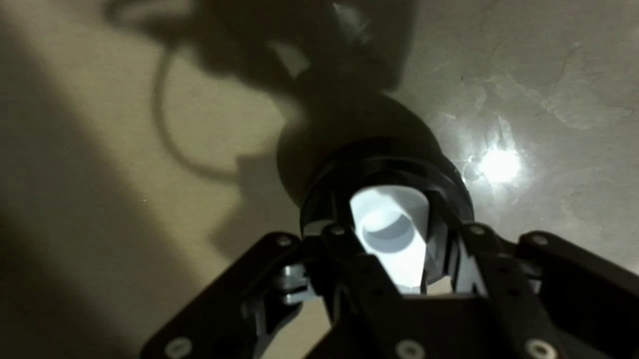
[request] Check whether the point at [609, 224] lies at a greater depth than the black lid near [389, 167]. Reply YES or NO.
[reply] YES
